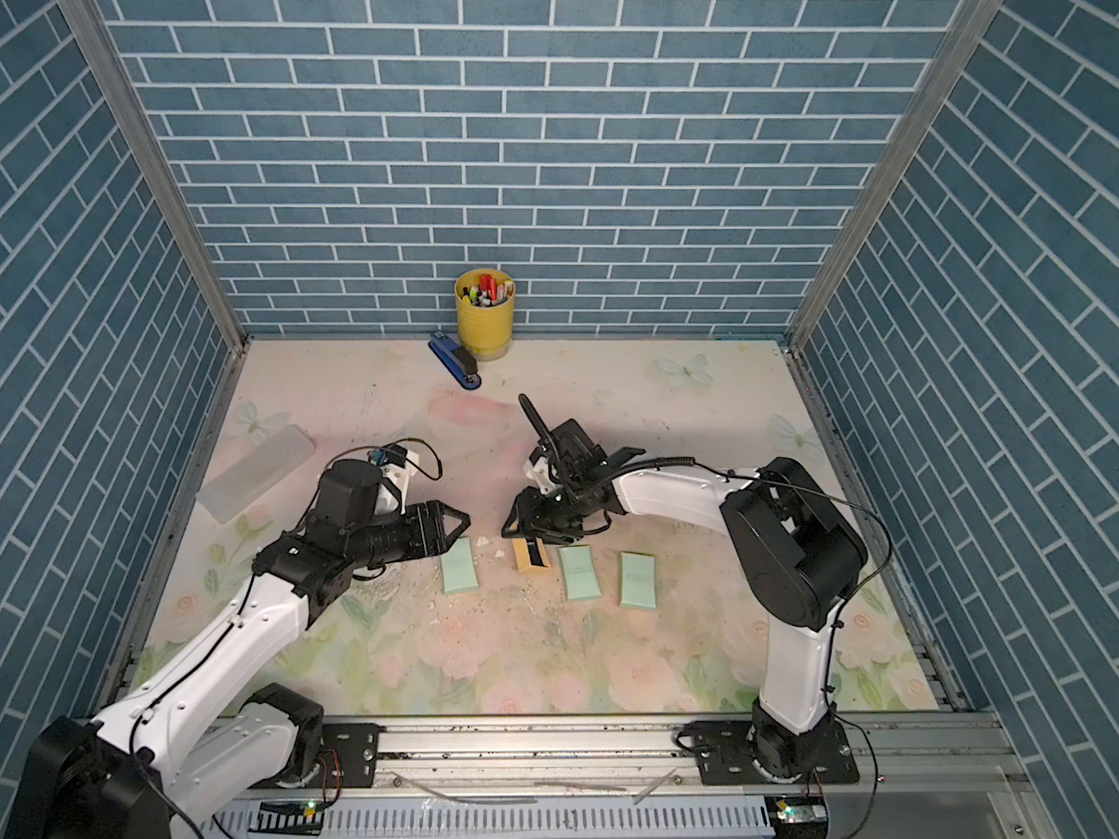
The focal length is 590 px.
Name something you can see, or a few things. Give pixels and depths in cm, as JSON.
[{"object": "right green box lid", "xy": [638, 571], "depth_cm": 89.1}, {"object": "aluminium front rail", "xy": [446, 791], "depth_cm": 73.4}, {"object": "yellow pen cup", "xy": [485, 297], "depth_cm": 114.6}, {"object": "blue stapler", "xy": [460, 363], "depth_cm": 113.4}]
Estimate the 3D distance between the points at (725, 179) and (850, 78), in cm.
21.3
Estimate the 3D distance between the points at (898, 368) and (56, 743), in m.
1.155
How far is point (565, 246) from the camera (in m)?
1.102
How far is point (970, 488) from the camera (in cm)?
82.4
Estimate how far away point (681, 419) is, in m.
1.109
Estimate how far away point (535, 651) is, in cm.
84.0
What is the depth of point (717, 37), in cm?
83.0
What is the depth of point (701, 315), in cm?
123.6
